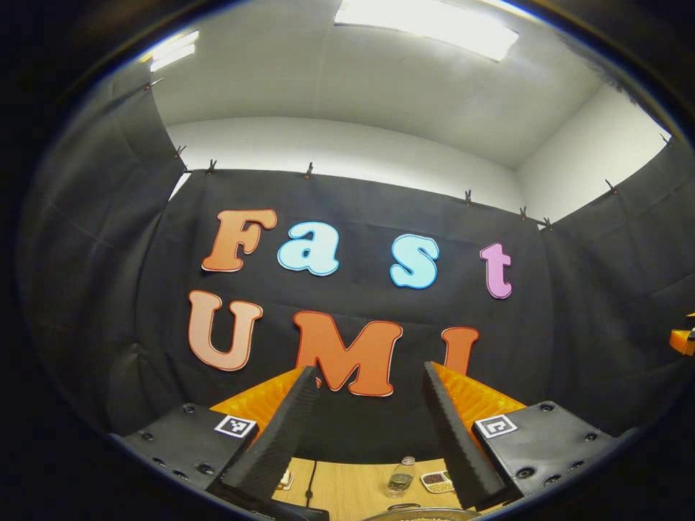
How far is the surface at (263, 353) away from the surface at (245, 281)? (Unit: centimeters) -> I'd say 28.5 cm.
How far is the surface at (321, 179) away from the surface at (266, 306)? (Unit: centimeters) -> I'd say 64.1 cm.
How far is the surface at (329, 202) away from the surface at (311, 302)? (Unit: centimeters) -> I'd say 45.8 cm.
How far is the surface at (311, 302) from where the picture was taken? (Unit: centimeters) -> That's 73.8 cm.
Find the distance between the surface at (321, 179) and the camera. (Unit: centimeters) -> The camera is 96.0 cm from the surface at (321, 179).
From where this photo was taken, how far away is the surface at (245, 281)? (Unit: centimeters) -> It's 75.3 cm away.
